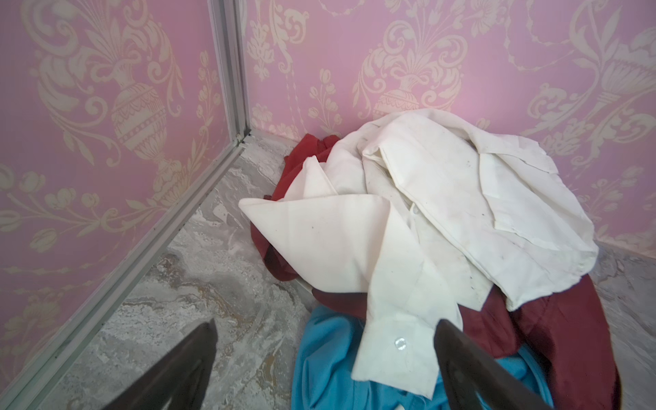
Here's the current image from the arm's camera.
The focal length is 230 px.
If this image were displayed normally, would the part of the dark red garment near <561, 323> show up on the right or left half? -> Right.
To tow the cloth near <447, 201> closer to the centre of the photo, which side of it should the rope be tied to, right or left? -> Left.
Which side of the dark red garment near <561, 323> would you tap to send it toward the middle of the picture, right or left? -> Right.
